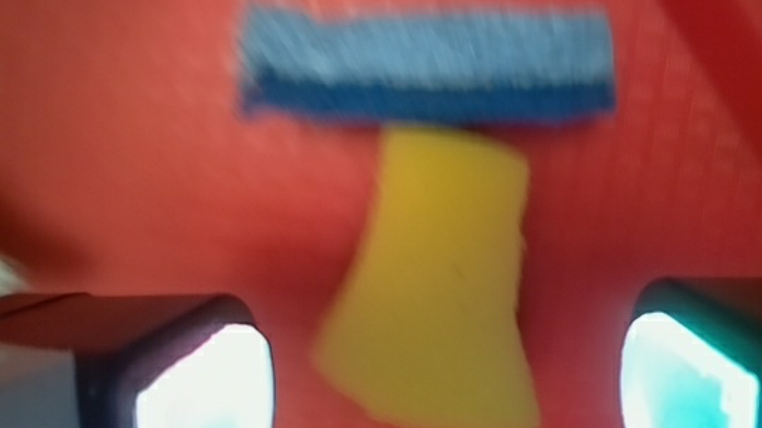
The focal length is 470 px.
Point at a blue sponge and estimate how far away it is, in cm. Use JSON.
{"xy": [425, 64], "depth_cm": 7.7}
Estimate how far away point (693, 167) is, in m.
0.109
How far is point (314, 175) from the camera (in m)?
0.104
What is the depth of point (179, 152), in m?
0.102
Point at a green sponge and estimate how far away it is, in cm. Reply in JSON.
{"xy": [432, 287], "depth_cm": 8.1}
